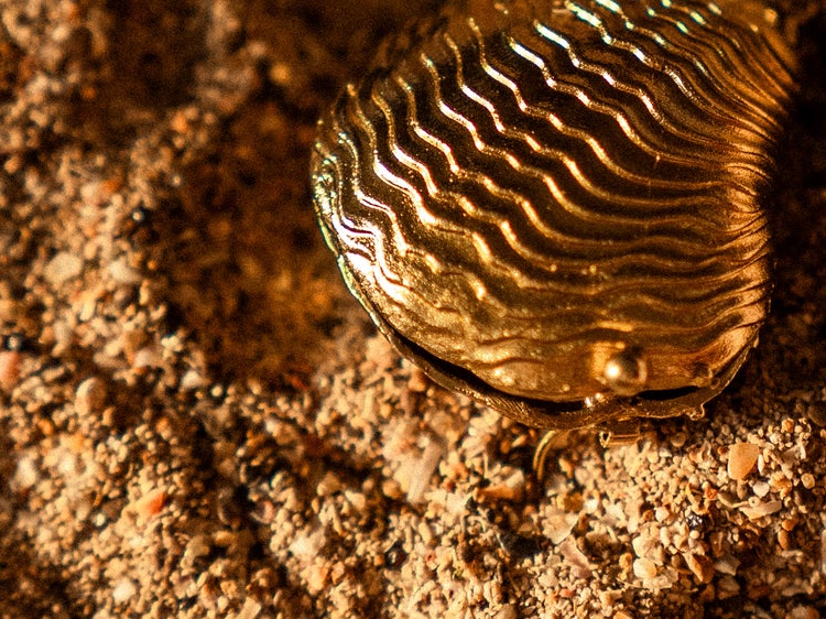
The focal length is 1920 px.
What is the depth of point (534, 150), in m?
0.096
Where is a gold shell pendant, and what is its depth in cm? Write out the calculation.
Location: (563, 195)
Endpoints: (346, 275), (788, 101)
Span in the image = √((788 - 346)² + (275 - 101)²) = 475 px
Real span ≈ 2.4 cm
Depth = focal length × real span / span in the image = 1920 × 2.4 / 475 = 9.7 cm
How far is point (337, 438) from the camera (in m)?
0.099
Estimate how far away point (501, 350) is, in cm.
9.3
